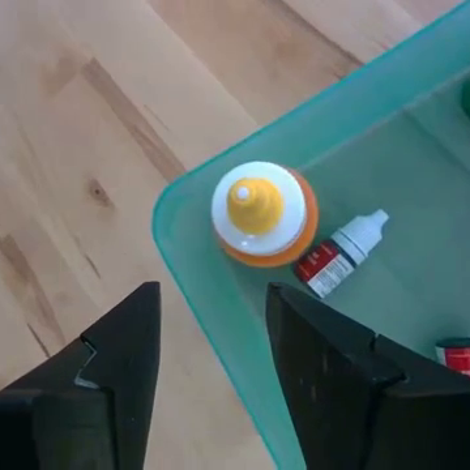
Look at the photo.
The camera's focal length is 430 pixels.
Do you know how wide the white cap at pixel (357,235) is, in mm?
15 mm
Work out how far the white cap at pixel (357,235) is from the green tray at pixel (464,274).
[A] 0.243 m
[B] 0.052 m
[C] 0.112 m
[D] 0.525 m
[B] 0.052 m
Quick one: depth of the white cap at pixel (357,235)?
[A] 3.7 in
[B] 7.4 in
[B] 7.4 in
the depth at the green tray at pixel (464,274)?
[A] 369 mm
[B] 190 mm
[B] 190 mm
